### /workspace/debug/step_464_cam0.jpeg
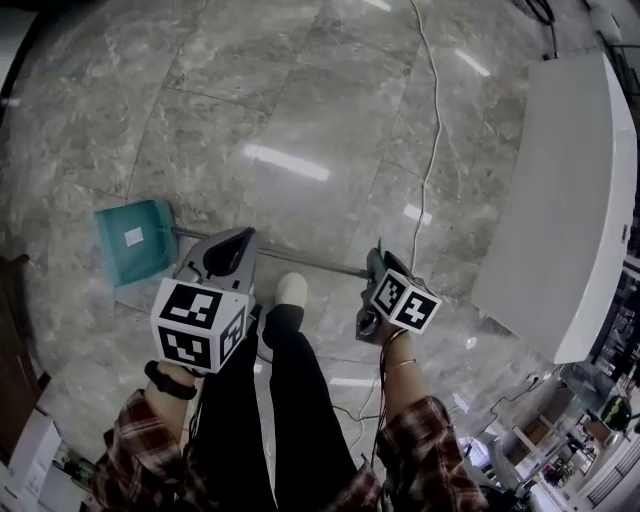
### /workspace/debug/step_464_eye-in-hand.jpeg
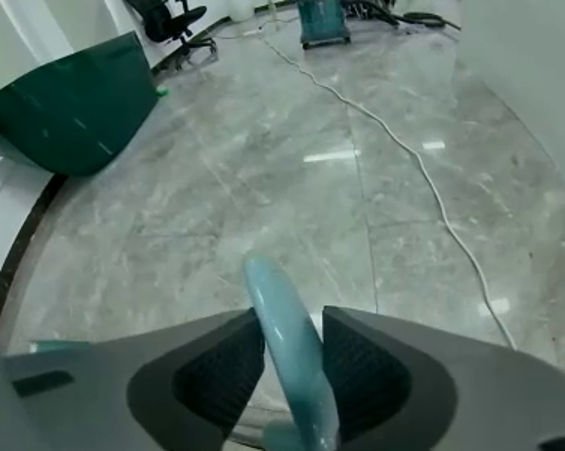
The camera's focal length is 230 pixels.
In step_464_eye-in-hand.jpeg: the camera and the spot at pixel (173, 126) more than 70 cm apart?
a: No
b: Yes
b: Yes
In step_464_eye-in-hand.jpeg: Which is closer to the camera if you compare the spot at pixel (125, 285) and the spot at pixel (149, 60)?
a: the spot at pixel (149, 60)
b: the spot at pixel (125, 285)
b: the spot at pixel (125, 285)
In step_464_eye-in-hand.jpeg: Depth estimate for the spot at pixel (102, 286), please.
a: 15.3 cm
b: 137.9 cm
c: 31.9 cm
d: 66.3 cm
d: 66.3 cm
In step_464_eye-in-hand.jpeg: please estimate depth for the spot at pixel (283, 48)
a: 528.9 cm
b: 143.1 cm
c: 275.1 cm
b: 143.1 cm
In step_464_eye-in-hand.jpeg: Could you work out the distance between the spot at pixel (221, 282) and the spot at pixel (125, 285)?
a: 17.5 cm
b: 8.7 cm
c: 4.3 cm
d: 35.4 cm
d: 35.4 cm
